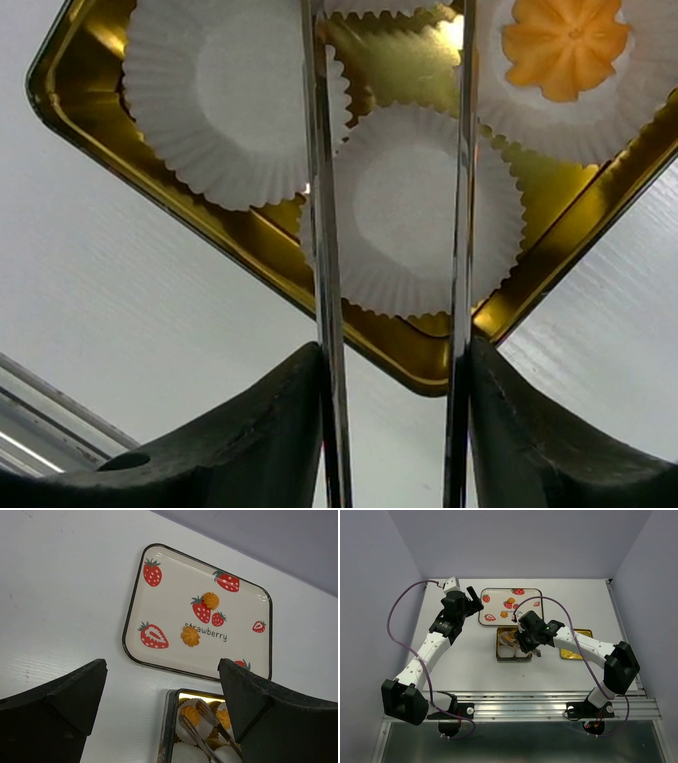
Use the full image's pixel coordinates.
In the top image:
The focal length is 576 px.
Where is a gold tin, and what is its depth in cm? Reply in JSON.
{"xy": [95, 85], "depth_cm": 19.1}
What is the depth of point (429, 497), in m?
0.281
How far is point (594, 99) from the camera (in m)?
0.204
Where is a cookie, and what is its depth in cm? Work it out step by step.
Pixel: (565, 32)
Opposite edges: (512, 13), (617, 56)
Apparent size = sqrt((617 - 512)**2 + (56 - 13)**2) = 113 px
Physical size ~ 3.9 cm
Distance = focal length * physical size / apparent size = 576 * 3.9 / 113 = 19.9 cm
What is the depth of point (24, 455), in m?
0.290
